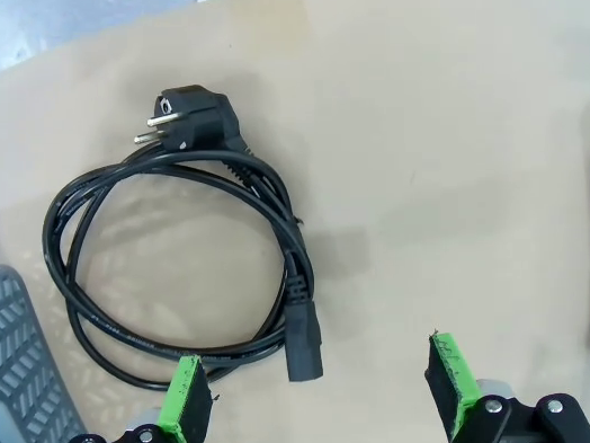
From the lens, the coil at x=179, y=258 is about 9.4 inches away.
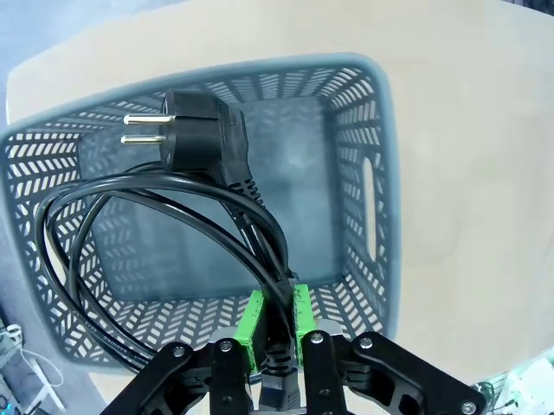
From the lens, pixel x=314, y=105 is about 11.5 inches away.
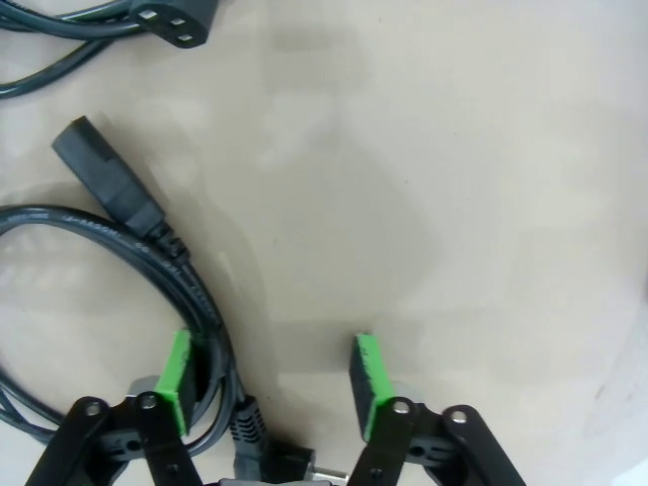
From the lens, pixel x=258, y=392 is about 6.2 inches away.
